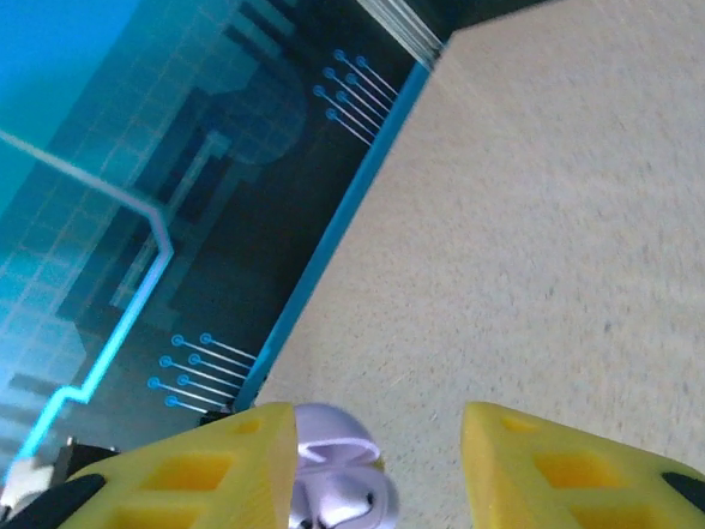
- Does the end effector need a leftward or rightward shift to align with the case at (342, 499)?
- Left.
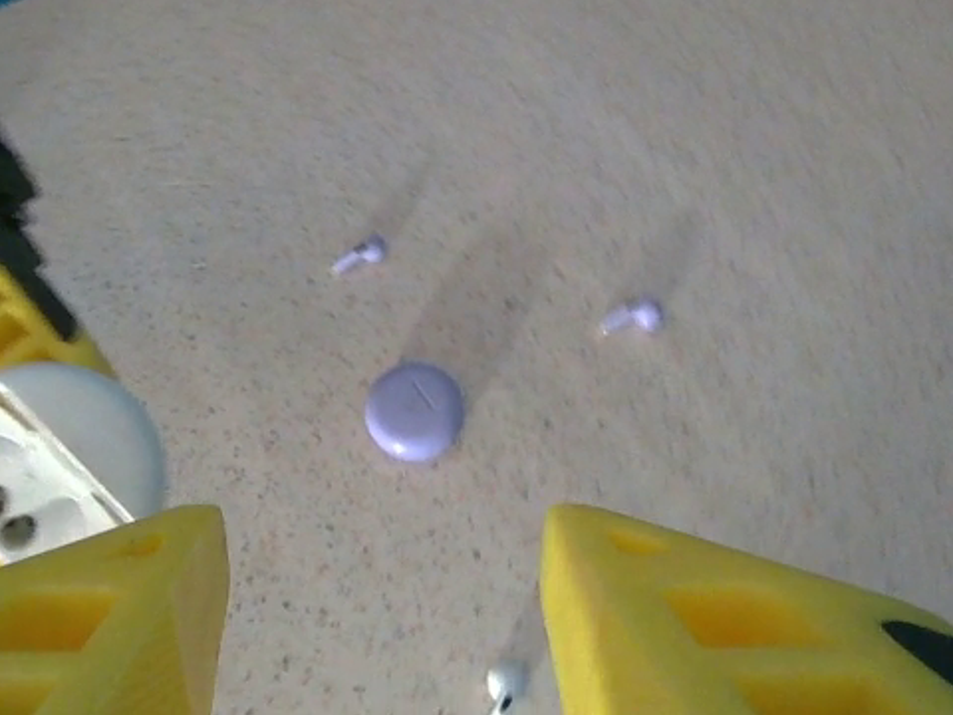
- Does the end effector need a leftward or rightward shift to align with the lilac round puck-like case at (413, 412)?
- Right.
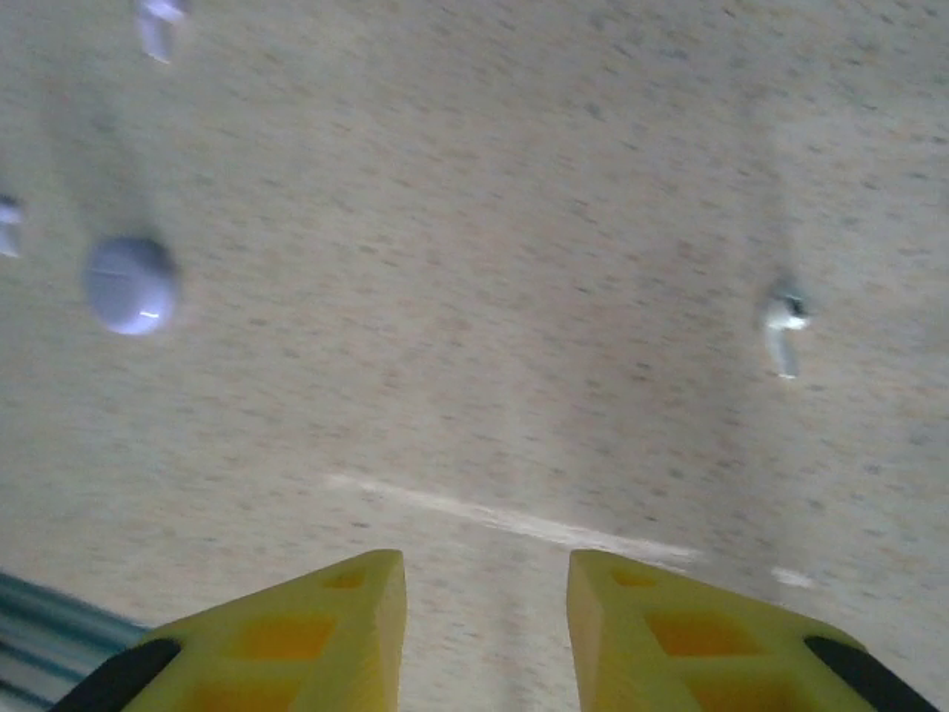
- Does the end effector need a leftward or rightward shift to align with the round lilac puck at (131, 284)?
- Left.
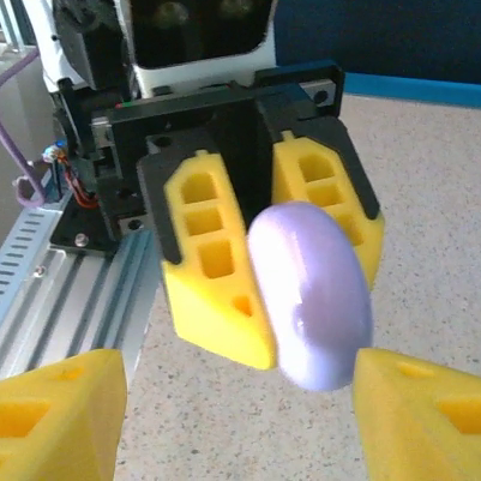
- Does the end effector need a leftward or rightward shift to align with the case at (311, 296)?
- Right.
